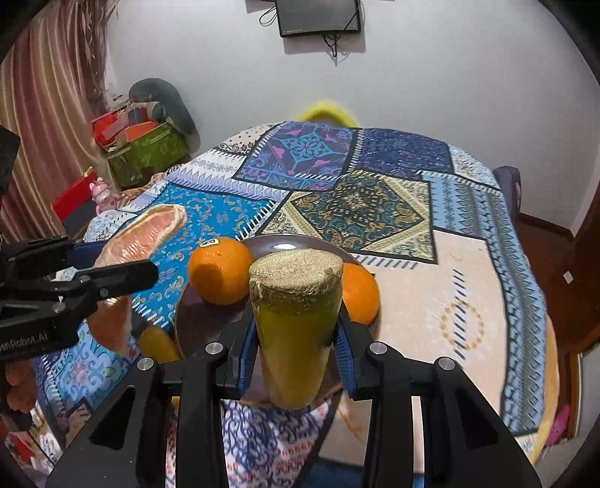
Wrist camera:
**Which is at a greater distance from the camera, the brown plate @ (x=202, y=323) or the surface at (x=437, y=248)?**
surface at (x=437, y=248)

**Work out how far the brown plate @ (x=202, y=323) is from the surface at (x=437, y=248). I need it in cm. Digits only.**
28.5

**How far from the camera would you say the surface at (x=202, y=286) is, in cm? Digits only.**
20.3

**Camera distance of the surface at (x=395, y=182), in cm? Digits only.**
35.0

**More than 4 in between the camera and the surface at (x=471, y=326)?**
yes

